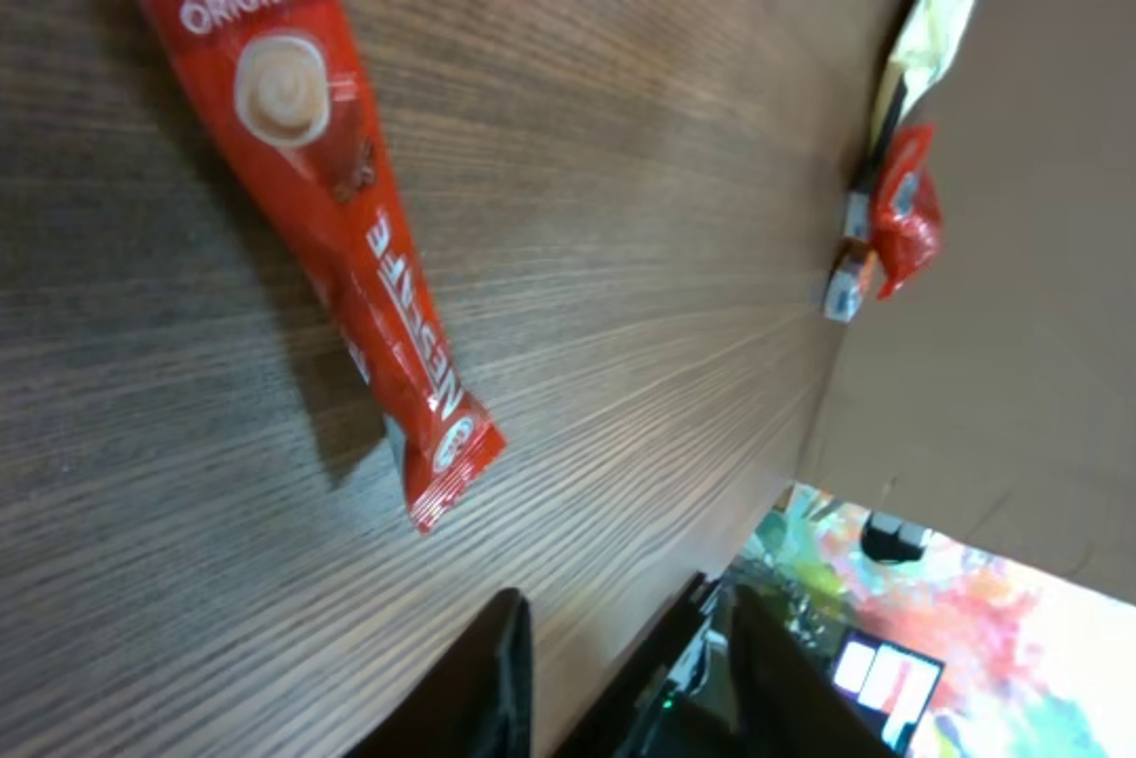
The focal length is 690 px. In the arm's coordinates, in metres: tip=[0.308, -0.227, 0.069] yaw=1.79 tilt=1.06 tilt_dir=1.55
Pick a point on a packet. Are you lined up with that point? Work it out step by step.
Packet: pixel (261, 53)
Where the gripper would land if it went straight down: (239, 416)
Error right in the image ≈ 0.020 m
Error up in the image ≈ 0.061 m
Image right, in the arm's axes = (cos(yaw), sin(yaw)) = (cos(1.79), sin(1.79)) = (-0.217, 0.976)
Image up, in the arm's axes = (-sin(yaw), cos(yaw)) = (-0.976, -0.217)
Move = error right * image right + error up * image up = 0.020 * (-0.217, 0.976) + 0.061 * (-0.976, -0.217) = (-0.064, 0.006) m
Goal = tip + move = (0.308, -0.227) + (-0.064, 0.006) = (0.244, -0.221) m
Length of the move = sqrt((-0.064)^2 + 0.006^2) = 0.064 m
Lined up (within 0.02 m)? 0.064 >= 0.02, so no
